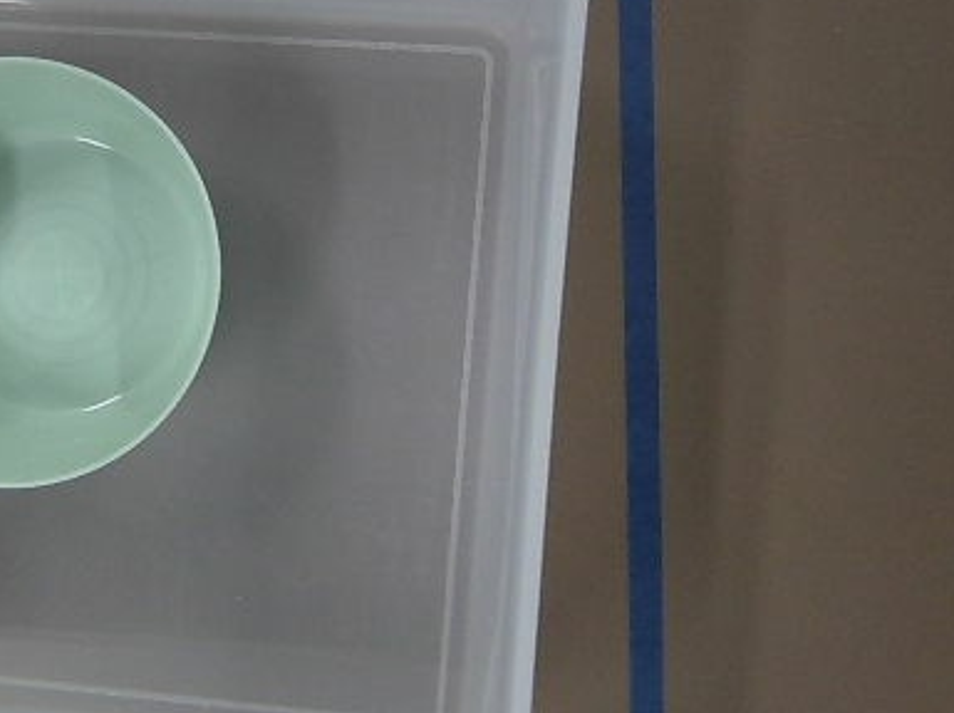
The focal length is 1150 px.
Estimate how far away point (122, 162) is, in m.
0.360
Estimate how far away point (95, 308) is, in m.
0.360
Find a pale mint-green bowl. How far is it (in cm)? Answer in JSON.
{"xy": [16, 261], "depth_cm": 36.2}
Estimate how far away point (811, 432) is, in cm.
34.2
